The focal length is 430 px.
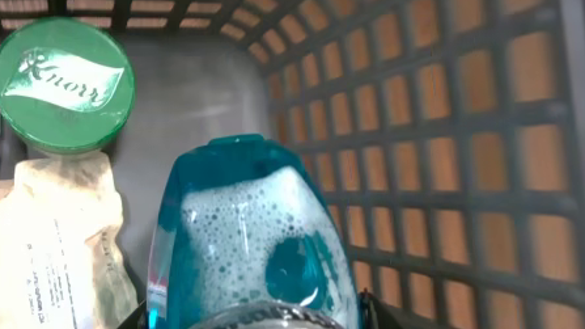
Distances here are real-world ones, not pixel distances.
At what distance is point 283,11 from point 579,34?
0.544ft

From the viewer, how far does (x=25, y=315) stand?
0.224 m

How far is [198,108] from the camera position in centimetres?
31.6

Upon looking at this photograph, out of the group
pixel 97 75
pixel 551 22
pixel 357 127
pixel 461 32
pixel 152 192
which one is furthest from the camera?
pixel 152 192

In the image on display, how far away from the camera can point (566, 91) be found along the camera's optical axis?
155mm

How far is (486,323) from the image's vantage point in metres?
0.189

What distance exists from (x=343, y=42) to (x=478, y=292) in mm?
146

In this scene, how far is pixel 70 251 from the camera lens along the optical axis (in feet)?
0.785

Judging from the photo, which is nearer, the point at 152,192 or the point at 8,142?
the point at 8,142

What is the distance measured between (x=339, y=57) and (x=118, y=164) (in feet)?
0.548

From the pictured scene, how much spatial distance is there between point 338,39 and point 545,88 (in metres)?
0.117

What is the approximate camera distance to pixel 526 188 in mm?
171

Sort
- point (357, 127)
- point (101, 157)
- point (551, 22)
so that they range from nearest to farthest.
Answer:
point (551, 22), point (357, 127), point (101, 157)

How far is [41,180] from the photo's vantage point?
0.821 ft

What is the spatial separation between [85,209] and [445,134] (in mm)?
212

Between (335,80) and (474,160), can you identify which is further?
(335,80)

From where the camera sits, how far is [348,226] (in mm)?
262

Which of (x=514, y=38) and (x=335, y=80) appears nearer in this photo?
(x=514, y=38)

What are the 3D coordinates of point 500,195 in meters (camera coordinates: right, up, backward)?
(0.085, -0.013, -0.180)

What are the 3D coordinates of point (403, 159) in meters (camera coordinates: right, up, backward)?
(0.056, 0.003, -0.221)

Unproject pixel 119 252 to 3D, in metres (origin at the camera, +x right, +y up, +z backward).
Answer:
(-0.117, -0.059, -0.279)

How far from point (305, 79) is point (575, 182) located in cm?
16.8

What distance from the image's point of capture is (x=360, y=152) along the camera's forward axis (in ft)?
0.812
